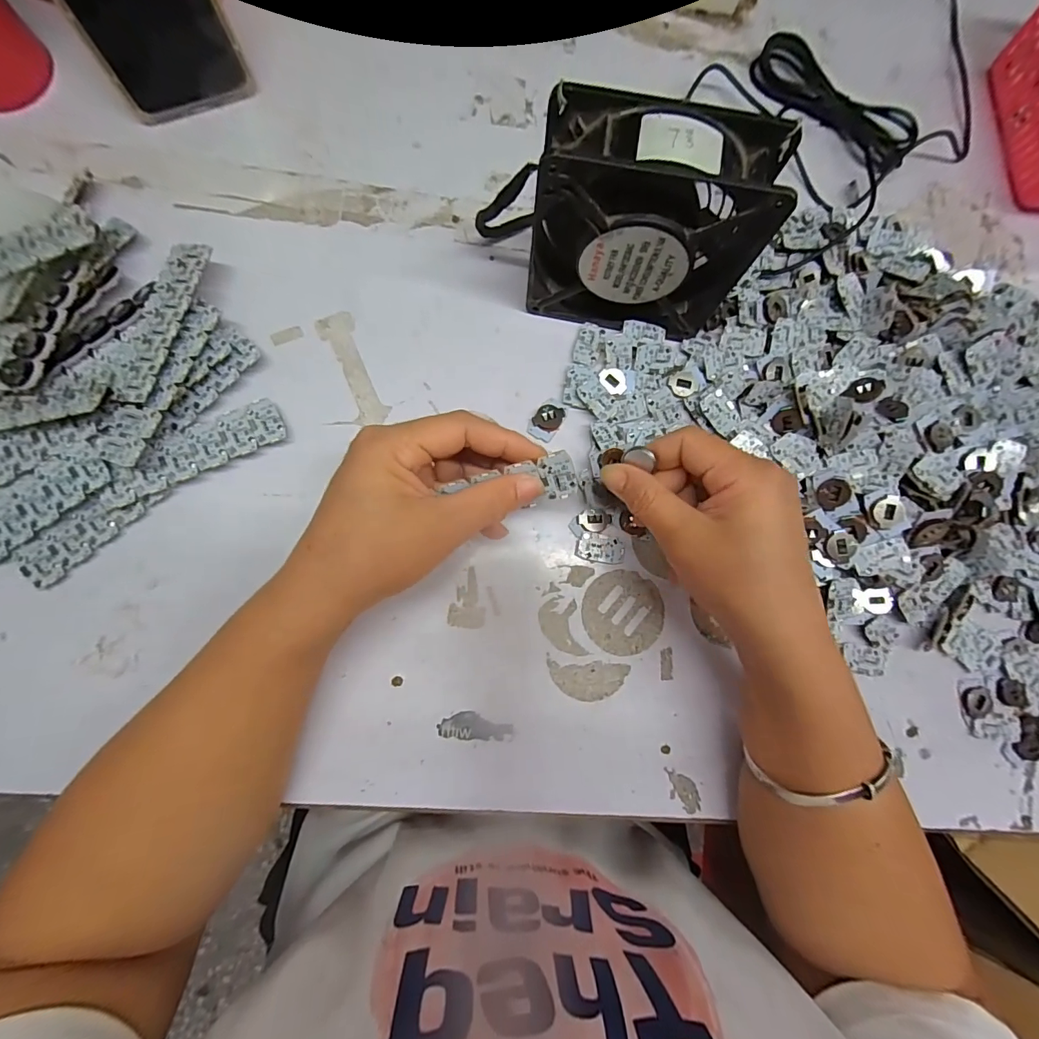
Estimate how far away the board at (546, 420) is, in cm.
30.1
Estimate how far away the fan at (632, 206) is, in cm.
25.9
